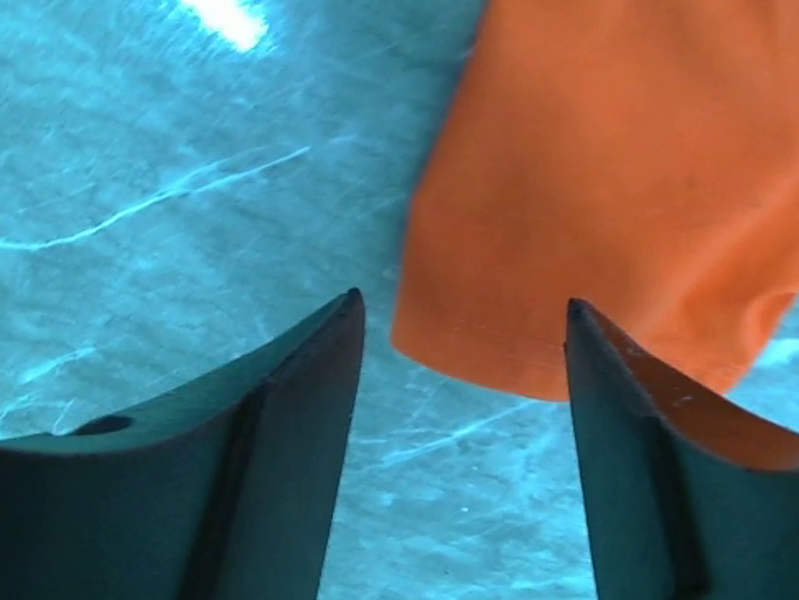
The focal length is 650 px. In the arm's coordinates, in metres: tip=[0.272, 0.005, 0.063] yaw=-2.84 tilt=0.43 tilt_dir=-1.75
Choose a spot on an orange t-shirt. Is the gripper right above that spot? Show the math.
Orange t-shirt: pixel (738, 98)
Going straight down, the gripper lands at: (433, 206)
Offset right in the image ≈ 0.094 m
Offset up in the image ≈ 0.030 m
Image right, in the arm's axes = (cos(yaw), sin(yaw)) = (cos(-2.84), sin(-2.84)) = (-0.955, -0.297)
Image up, in the arm's axes = (-sin(yaw), cos(yaw)) = (0.297, -0.955)
Move = offset right × image right + offset up × image up = 0.094 × (-0.955, -0.297) + 0.030 × (0.297, -0.955) = (-0.081, -0.057) m
Goal = tip + move = (0.272, 0.005) + (-0.081, -0.057) = (0.191, -0.052) m
Distance to move = √((-0.081)² + (-0.057)²) = 0.099 m
Lined up (within 0.02 m)? 0.099 ≥ 0.02, so no
